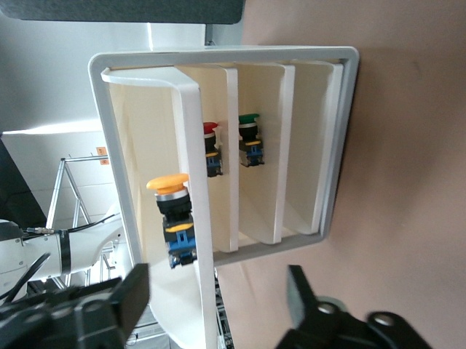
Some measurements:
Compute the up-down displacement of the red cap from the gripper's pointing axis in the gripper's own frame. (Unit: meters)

up 0.113 m

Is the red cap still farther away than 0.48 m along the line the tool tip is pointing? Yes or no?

no

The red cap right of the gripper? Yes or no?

no

